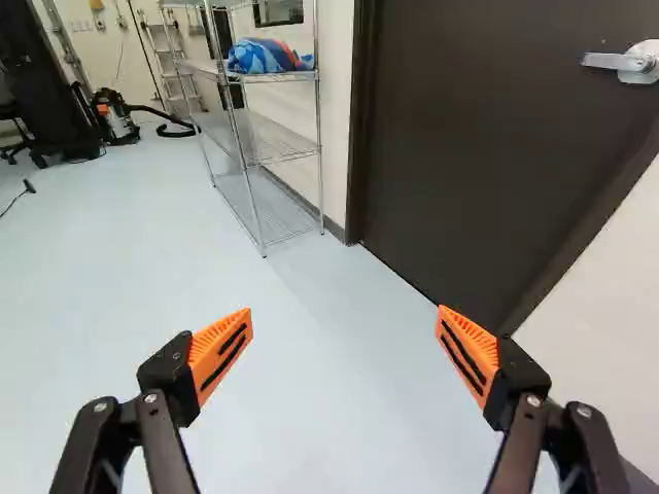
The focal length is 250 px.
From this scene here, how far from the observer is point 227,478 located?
634 mm

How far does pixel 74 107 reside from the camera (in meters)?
2.399

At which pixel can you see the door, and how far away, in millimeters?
[474, 154], 745 millimeters

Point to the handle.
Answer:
[618, 62]

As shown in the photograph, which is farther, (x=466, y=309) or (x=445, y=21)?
(x=466, y=309)

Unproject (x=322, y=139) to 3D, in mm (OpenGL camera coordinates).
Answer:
(-76, 594, -1225)

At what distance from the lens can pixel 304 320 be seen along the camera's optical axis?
3.325 feet

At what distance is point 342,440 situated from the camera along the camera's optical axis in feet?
2.299

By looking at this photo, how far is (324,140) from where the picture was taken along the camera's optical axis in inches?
47.95

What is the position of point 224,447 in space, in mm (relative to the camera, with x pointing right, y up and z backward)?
(-320, -537, -686)

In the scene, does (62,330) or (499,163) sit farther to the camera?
(62,330)

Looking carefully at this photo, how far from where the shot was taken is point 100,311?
104.0cm

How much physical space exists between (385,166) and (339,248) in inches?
20.14

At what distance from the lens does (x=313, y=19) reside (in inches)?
33.96

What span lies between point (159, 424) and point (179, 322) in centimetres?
109.5

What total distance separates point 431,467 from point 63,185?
3.205 m

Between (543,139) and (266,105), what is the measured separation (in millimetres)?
1531

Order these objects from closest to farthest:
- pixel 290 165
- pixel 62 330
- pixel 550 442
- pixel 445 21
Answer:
1. pixel 550 442
2. pixel 445 21
3. pixel 62 330
4. pixel 290 165

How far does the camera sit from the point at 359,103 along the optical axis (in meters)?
0.953
